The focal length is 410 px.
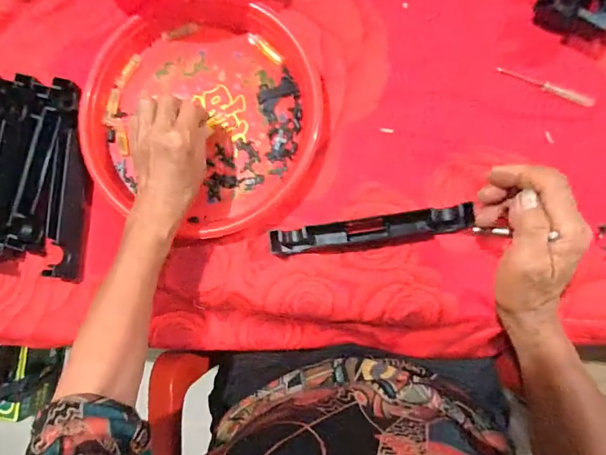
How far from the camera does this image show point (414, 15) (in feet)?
1.540

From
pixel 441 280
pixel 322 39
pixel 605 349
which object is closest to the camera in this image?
pixel 441 280

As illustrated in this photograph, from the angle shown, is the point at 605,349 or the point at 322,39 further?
the point at 605,349

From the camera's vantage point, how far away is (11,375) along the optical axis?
2.795 feet

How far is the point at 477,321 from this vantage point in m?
0.414

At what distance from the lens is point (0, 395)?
2.741ft

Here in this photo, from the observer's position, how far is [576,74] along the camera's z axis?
0.446 meters

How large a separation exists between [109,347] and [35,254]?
0.188 metres

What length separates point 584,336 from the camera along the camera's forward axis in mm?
407

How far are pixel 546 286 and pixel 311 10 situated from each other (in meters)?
0.358

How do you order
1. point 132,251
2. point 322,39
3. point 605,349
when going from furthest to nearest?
1. point 605,349
2. point 322,39
3. point 132,251

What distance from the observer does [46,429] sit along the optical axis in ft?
0.905

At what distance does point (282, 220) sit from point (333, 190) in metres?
0.063

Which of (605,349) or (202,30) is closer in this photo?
(202,30)

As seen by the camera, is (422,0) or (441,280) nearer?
(441,280)

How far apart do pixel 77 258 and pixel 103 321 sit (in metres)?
0.123

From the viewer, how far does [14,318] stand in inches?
17.11

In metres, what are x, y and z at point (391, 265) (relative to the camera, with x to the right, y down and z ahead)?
(0.088, 0.041, 0.428)

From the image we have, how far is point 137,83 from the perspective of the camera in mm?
460

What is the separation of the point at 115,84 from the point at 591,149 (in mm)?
487

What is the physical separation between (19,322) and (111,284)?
18.3 centimetres

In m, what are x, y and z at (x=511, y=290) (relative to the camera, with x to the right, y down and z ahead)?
(0.153, 0.049, 0.321)

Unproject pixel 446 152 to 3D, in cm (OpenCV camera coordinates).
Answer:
(14.3, -7.3, 45.0)
